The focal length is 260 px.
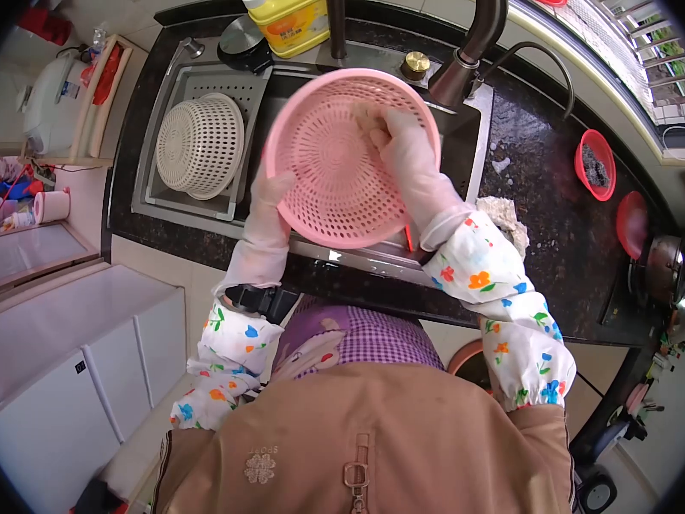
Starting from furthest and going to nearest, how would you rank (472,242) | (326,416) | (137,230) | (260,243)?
1. (137,230)
2. (260,243)
3. (472,242)
4. (326,416)

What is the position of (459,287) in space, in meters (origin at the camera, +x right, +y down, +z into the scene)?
(0.141, 0.036, 0.295)

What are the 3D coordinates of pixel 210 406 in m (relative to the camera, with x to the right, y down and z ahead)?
(-0.145, 0.165, 0.229)

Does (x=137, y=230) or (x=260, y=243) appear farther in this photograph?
(x=137, y=230)

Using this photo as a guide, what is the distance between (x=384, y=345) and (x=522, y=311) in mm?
193

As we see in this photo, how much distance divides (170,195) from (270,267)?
375 millimetres

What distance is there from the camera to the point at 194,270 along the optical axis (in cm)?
145.2

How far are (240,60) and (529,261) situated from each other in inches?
28.69

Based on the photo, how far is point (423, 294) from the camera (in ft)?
1.60

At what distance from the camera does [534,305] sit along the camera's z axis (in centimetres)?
24.0

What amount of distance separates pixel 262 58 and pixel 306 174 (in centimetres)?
28.6

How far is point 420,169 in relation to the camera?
0.952 feet

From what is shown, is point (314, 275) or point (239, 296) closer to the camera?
point (239, 296)

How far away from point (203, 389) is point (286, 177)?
10.40 inches

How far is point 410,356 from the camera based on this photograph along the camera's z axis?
33.9 cm

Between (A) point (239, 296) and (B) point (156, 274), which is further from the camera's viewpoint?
(B) point (156, 274)

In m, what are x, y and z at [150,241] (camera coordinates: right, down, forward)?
(-0.439, -0.035, 0.484)

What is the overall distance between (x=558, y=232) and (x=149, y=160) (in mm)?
967

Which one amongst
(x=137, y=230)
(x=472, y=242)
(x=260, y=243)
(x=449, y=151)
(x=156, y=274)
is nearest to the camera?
(x=472, y=242)

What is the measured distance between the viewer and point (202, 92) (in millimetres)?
461

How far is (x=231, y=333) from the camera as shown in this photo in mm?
307

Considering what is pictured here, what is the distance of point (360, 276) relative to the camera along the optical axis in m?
0.49

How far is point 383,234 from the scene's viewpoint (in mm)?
385
